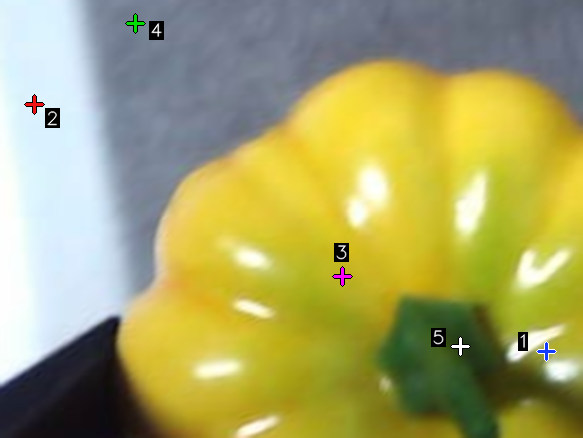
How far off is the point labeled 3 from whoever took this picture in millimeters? 102 mm
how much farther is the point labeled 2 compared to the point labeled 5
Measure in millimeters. 91 mm
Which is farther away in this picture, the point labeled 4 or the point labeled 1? the point labeled 4
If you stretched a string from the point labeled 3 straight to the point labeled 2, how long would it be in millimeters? 102 mm
